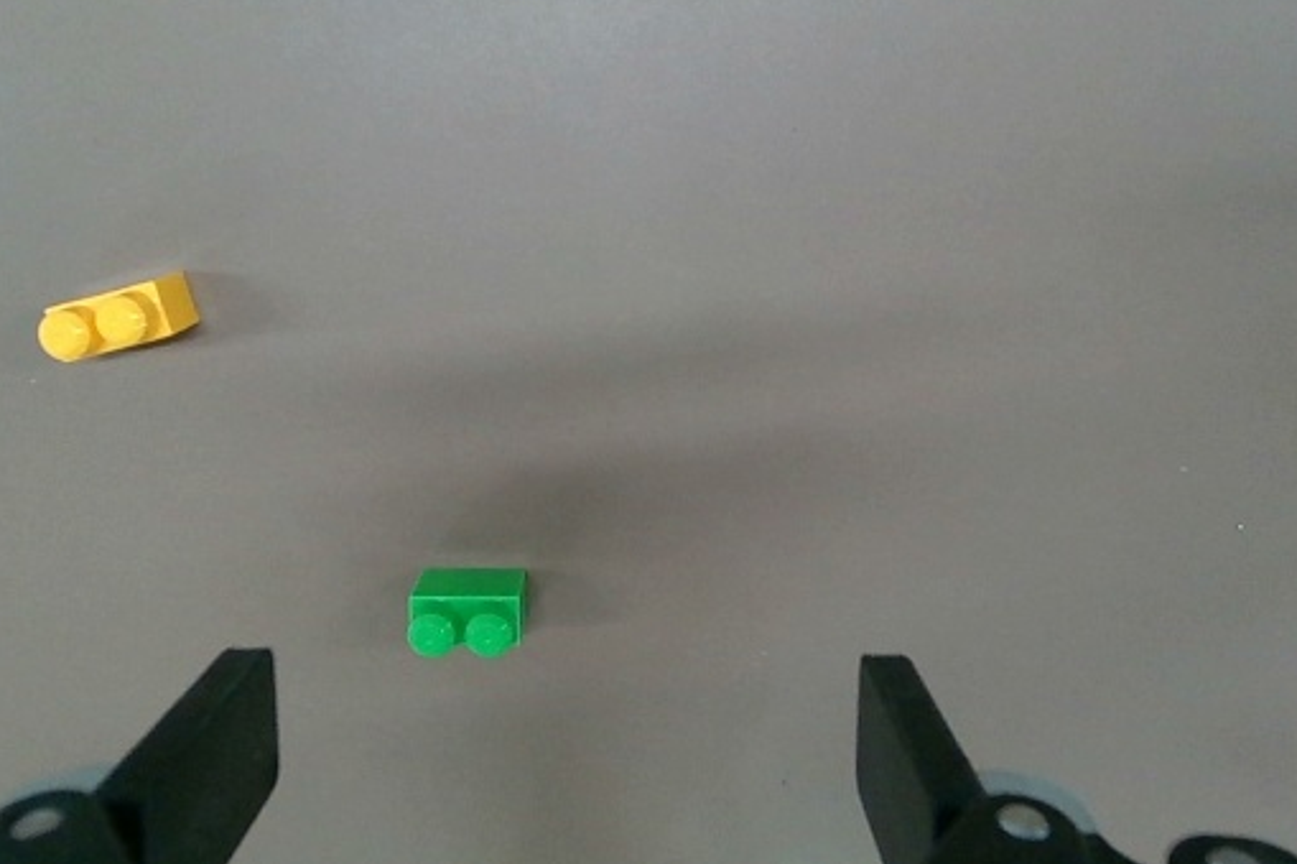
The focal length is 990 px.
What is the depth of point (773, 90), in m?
0.55
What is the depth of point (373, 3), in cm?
53.6
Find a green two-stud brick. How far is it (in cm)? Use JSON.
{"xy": [459, 607], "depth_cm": 55.6}
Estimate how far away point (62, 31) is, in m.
0.53
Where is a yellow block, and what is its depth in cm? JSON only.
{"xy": [143, 314], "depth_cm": 51.8}
